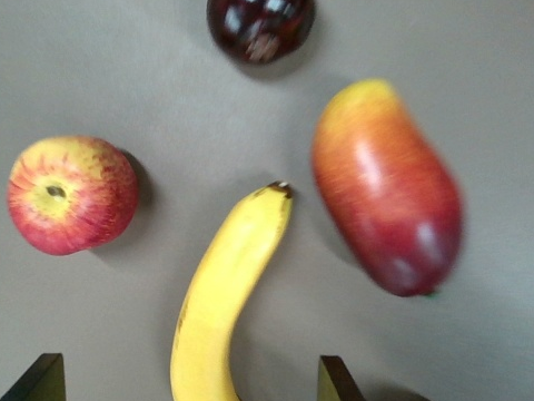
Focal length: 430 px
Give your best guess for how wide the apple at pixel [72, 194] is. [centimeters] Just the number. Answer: 8
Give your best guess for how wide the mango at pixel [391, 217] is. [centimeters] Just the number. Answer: 6
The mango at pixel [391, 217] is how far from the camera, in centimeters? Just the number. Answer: 22
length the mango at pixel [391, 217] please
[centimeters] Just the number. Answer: 11
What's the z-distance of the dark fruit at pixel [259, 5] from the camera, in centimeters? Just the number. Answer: 23
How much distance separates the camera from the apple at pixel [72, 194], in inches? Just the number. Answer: 10
